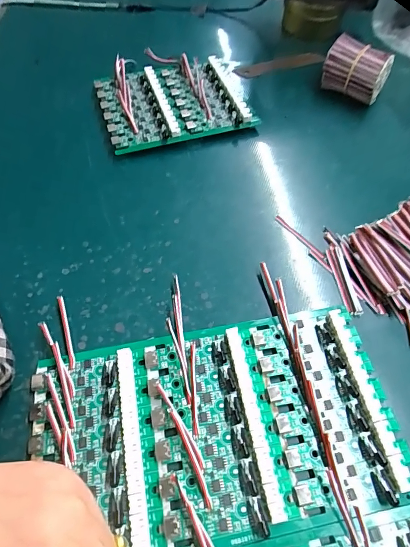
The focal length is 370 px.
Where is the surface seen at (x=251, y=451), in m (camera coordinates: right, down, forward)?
(0.024, 0.090, 0.188)

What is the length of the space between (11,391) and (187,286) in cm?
11.8

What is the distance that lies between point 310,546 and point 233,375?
0.084m

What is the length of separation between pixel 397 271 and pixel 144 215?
0.569 feet

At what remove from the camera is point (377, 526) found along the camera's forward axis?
6.84 inches

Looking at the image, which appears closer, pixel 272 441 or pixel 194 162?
pixel 272 441

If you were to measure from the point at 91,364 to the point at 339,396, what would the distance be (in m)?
0.140

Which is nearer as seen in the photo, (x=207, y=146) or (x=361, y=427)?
(x=361, y=427)

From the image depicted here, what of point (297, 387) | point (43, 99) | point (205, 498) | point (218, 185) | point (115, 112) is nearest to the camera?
point (205, 498)

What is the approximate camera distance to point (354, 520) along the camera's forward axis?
0.575 ft

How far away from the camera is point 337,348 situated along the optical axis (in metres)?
0.216

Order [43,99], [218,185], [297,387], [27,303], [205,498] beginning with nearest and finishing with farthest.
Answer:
[205,498] → [297,387] → [27,303] → [218,185] → [43,99]

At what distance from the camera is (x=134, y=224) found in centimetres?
26.7

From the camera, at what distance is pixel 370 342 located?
22.4 cm

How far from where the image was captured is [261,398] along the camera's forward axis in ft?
0.671

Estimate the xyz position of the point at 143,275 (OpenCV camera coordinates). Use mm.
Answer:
(-41, 1, 247)

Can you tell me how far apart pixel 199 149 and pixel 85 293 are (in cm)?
15.6

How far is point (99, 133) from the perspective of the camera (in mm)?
320

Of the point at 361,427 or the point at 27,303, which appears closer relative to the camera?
the point at 361,427

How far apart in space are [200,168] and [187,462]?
214mm

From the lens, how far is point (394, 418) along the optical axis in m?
0.199

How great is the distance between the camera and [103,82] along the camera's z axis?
33.7 cm

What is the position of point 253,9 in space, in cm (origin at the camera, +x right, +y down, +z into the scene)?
(5.6, -30.3, 42.7)
